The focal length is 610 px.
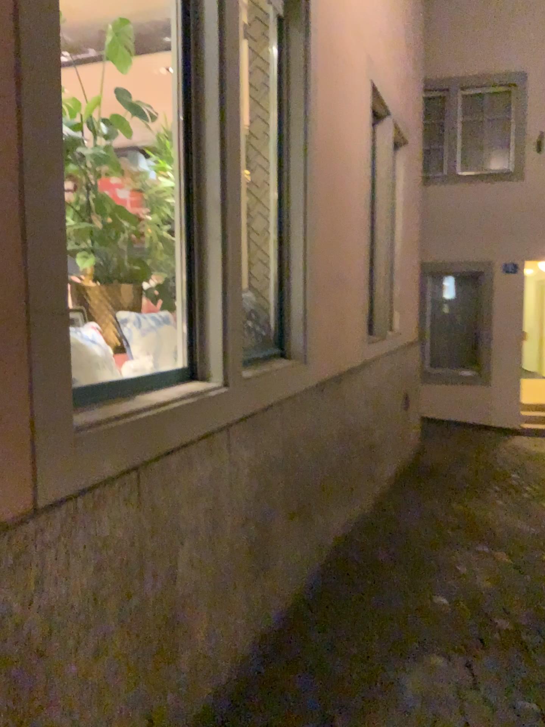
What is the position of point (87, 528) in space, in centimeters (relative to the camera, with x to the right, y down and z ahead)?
(-46, 43, 151)

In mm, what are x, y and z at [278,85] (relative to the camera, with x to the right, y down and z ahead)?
(36, -1428, 3207)

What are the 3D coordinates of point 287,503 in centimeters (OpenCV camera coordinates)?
(7, 72, 296)

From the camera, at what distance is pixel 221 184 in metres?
2.33

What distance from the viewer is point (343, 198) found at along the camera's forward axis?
393cm

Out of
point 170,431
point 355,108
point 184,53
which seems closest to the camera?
point 170,431

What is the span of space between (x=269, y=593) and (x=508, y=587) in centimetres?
167

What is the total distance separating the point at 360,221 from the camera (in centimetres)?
445

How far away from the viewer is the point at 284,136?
3266 mm

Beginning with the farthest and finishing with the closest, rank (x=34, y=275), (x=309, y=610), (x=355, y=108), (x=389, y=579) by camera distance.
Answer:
(x=355, y=108) → (x=389, y=579) → (x=309, y=610) → (x=34, y=275)

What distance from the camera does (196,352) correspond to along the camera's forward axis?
2.37 metres

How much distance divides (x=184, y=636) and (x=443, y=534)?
118 inches

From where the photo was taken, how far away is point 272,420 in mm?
2775

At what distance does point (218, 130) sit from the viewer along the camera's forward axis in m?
2.32

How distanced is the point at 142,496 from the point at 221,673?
94cm

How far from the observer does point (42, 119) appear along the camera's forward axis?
52.7 inches

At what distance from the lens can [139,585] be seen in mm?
1721

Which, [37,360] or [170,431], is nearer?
[37,360]

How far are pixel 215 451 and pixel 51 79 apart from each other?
4.40 ft

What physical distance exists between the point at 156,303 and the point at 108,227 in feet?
1.69

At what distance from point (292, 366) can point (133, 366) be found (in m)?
1.09

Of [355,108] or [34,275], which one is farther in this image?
[355,108]

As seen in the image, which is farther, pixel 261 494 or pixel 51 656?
pixel 261 494
